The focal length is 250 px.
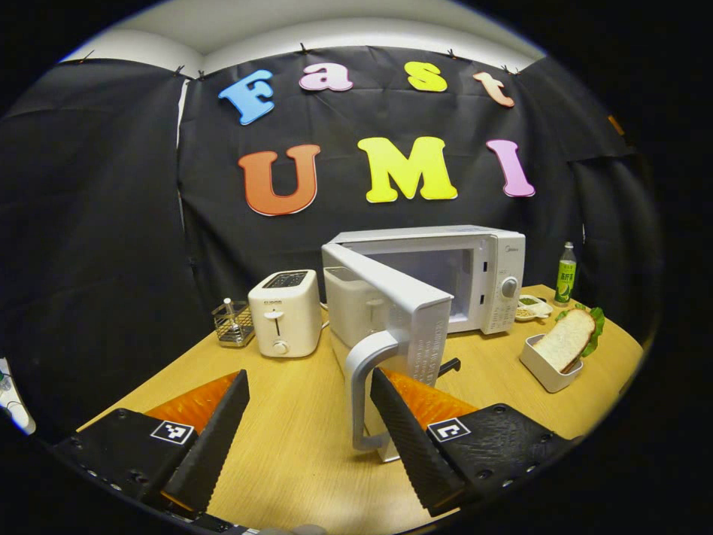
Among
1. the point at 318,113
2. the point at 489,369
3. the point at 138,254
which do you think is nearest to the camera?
the point at 489,369

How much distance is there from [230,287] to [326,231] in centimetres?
44.4

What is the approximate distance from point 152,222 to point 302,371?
2.480 ft

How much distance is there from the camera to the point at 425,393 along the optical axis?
107mm

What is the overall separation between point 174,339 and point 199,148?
0.88 m

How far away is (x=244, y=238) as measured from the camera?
799 mm

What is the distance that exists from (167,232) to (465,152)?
1216mm

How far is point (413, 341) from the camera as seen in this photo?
13.4 cm

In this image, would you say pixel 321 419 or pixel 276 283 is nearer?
pixel 321 419

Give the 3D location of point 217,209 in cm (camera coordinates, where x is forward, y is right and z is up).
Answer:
(76.2, -50.7, 25.2)

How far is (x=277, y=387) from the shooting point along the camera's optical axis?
0.36 meters

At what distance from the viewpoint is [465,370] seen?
1.216 ft

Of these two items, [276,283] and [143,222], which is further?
[143,222]

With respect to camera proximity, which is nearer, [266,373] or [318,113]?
[266,373]

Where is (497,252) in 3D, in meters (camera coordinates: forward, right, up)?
(0.415, 0.280, 0.034)

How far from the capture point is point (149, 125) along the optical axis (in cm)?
49.4

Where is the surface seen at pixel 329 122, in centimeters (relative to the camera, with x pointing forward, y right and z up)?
(77.4, -7.5, 64.1)

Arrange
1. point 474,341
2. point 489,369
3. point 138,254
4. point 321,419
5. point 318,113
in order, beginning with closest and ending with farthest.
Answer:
1. point 321,419
2. point 489,369
3. point 474,341
4. point 138,254
5. point 318,113

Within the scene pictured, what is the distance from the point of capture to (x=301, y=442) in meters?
0.23

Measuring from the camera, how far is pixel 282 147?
774 mm

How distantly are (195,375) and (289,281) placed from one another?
12.37 inches

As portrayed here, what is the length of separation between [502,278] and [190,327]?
1017 millimetres

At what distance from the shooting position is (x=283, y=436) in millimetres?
241
